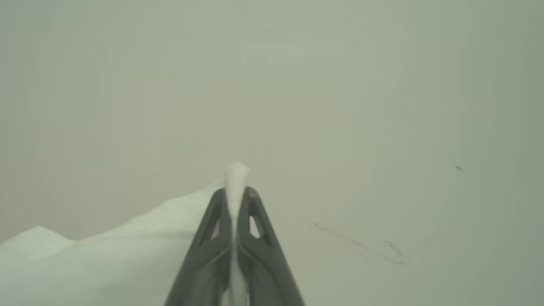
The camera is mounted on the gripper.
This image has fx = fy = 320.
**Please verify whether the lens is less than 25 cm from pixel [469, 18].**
Nope

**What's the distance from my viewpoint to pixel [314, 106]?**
Pixel [314, 106] sits about 32.3 cm away.

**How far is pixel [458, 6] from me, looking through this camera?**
Looks like 31.9 cm.

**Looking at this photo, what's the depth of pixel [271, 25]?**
About 33.1 cm.

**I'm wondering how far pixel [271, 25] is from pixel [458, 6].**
It's about 17.3 cm.

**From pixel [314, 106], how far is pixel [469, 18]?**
Around 16.2 cm.

